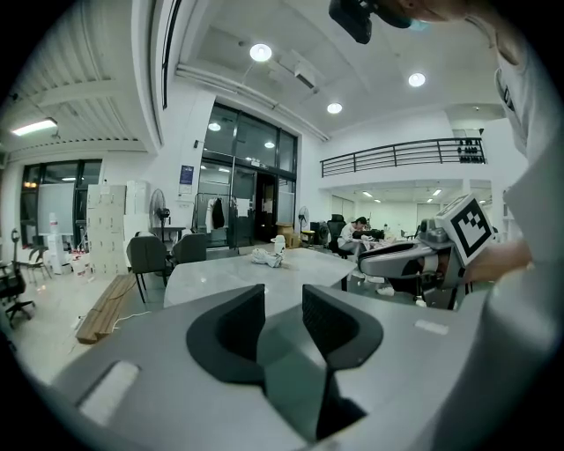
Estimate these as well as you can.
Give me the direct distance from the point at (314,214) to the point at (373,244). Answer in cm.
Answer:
approximately 384.5 centimetres
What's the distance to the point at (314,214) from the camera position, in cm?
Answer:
approximately 544.4 centimetres
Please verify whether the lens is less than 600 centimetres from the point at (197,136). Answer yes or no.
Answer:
yes
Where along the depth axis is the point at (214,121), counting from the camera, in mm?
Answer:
approximately 3045 millimetres
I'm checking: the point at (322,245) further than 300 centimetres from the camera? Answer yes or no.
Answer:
yes
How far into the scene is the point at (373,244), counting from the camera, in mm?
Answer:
approximately 1650 millimetres
